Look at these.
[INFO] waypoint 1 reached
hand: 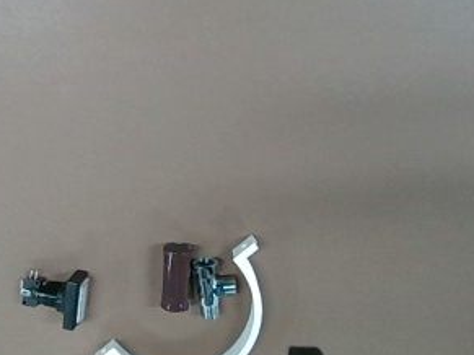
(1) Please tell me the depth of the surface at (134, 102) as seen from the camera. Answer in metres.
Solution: 0.589 m.
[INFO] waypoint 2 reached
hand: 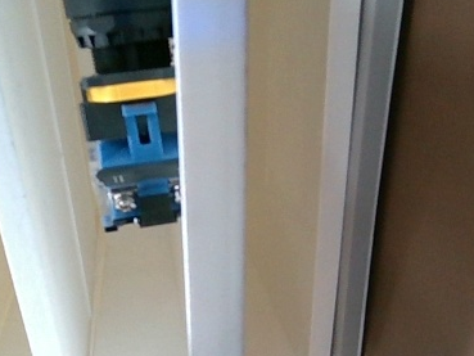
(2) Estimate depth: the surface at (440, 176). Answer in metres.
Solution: 0.180 m.
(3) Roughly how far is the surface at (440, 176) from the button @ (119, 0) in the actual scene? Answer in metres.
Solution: 0.123 m.
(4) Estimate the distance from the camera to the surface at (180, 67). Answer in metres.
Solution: 0.095 m.
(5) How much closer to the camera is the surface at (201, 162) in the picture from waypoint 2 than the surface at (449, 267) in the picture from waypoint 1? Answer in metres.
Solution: 0.562 m.
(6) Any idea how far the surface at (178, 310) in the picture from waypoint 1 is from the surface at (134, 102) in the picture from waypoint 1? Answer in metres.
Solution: 0.204 m.
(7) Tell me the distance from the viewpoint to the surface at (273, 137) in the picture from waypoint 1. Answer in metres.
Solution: 0.612 m.
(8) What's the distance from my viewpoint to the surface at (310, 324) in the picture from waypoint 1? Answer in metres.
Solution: 0.659 m.
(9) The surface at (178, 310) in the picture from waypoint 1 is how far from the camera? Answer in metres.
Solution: 0.613 m.
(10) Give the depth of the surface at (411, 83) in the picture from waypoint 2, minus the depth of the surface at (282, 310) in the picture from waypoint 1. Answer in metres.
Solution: -0.454 m.
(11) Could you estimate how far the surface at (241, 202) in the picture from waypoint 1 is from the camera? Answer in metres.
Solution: 0.623 m.
